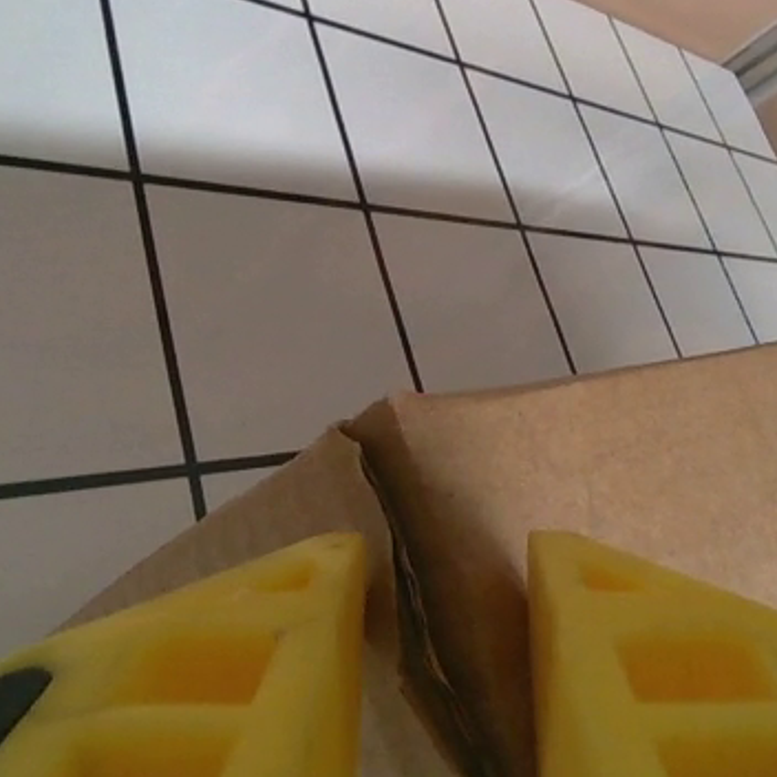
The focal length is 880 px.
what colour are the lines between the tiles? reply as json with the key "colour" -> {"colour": "black"}
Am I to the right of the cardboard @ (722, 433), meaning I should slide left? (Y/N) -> N
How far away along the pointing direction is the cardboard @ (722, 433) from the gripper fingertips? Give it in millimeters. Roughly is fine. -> 50 millimeters
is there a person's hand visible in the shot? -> no, there's no hand in view.
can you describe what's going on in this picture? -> two yellow gripper fingers with cut-out openings are in the foreground, on either side of a corner or seam of brown cardboard. behind the cardboard is a surface of pale tiles with dark grout lines. a bit of peach-coloured surface shows in the top right corner.
